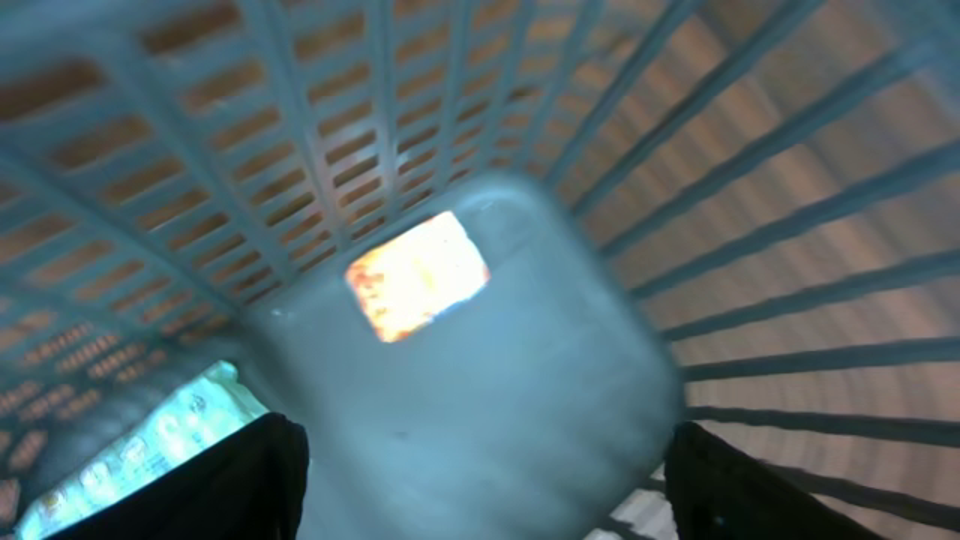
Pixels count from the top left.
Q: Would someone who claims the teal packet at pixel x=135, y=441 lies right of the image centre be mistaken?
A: Yes.
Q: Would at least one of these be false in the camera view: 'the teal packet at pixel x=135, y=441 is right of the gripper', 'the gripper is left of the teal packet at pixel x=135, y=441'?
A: Yes.
